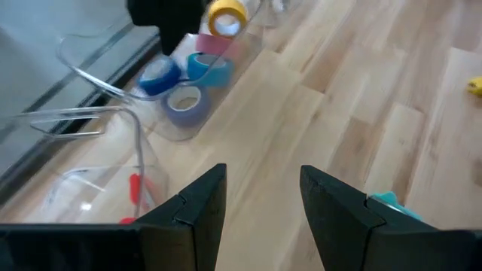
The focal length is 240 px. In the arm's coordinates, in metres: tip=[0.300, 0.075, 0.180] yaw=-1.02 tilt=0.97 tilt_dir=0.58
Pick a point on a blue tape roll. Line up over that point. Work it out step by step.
Blue tape roll: at (216, 79)
Where the gripper would land: (259, 254)
Gap right in the image ≈ -0.052 m
Gap up in the image ≈ 0.207 m
Image right, in the arm's axes = (cos(yaw), sin(yaw)) = (cos(-1.02), sin(-1.02)) = (0.523, -0.852)
Image up, in the arm's axes = (-sin(yaw), cos(yaw)) = (0.852, 0.523)
Move = gap right × image right + gap up × image up = -0.052 × (0.523, -0.852) + 0.207 × (0.852, 0.523) = (0.149, 0.153) m
Goal = tip + move = (0.300, 0.075) + (0.149, 0.153) = (0.449, 0.228) m
Distance to move = √(0.149² + 0.153²) = 0.214 m
Already lined up (within 0.02 m)? 0.214 ≥ 0.02, so no
